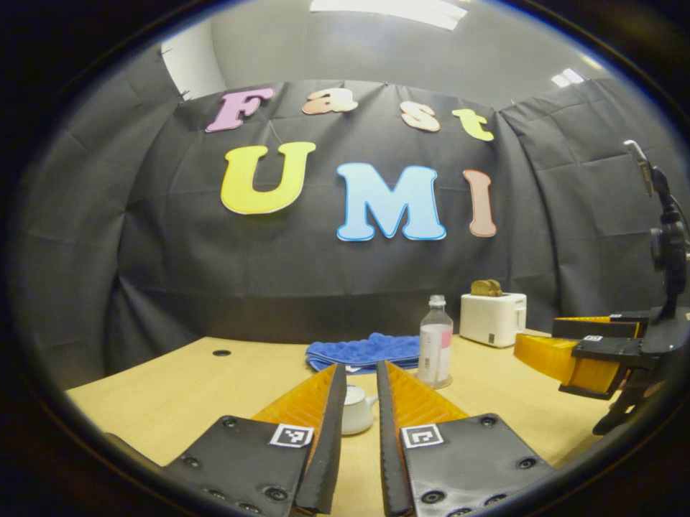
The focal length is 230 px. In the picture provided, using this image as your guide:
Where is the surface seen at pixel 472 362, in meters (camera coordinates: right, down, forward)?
(0.301, 0.285, 0.437)

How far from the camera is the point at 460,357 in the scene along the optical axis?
488 millimetres

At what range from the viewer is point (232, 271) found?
2.264 ft

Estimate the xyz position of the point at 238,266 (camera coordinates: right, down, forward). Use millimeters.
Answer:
(-349, 26, 694)

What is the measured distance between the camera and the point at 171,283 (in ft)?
2.15

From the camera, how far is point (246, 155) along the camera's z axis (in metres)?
0.75

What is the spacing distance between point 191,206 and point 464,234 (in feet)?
3.31

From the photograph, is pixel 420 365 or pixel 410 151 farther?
pixel 410 151

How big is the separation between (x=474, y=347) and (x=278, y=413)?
65.2 centimetres

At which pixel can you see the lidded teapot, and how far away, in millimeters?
[356,407], 229 millimeters

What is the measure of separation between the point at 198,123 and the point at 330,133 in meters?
0.68

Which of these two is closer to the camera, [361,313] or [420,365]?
[420,365]

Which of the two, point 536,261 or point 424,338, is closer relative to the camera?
point 424,338

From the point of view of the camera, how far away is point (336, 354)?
0.53m

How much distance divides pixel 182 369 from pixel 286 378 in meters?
0.27

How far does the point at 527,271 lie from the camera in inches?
29.19

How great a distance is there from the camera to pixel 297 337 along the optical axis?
2.268 ft

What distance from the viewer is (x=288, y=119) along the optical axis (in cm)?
79.1
